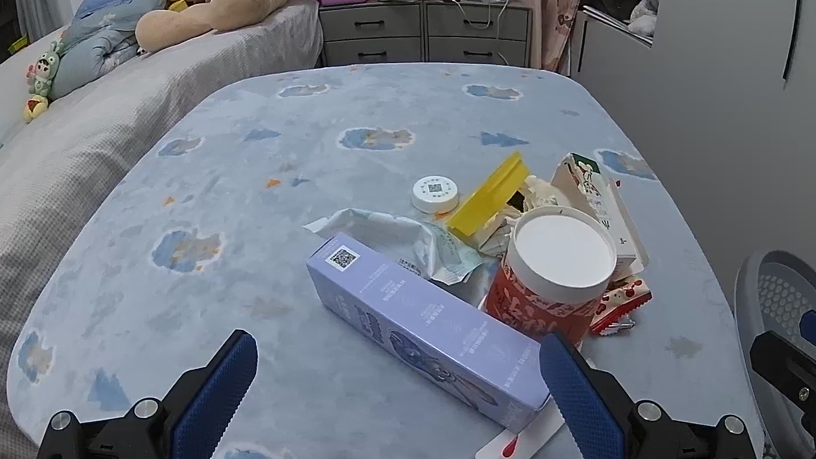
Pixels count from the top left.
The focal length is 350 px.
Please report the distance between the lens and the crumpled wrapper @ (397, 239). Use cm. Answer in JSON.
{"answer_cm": 21.4}
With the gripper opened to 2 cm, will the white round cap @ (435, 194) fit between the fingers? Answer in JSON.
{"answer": false}
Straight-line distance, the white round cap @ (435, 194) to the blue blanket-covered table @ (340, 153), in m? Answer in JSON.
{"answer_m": 0.133}
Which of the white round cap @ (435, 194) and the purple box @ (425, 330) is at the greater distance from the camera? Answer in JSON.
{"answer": "white round cap"}
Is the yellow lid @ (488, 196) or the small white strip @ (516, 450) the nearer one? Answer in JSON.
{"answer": "small white strip"}
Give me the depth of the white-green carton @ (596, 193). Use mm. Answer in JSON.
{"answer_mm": 213}
